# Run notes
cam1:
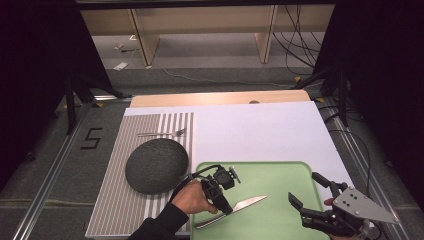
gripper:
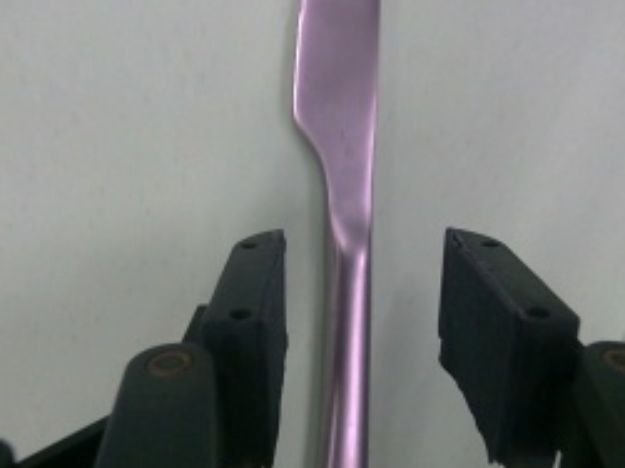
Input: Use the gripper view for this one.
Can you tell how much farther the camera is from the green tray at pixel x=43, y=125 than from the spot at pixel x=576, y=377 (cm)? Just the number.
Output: 5.6
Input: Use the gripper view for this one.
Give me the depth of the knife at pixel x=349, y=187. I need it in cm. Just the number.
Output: 14.2
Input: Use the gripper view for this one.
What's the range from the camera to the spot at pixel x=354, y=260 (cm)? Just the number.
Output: 14.2
